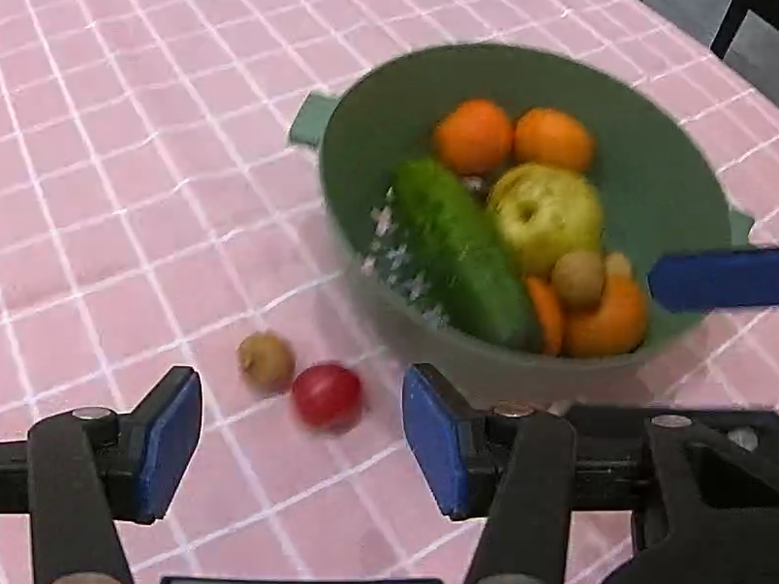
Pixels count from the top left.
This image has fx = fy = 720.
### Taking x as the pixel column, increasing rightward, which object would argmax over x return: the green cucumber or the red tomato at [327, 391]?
the green cucumber

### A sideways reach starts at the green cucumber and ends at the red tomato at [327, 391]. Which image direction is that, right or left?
left

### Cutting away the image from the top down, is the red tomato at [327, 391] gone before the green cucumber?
no

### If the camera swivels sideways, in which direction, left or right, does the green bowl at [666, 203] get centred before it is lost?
right

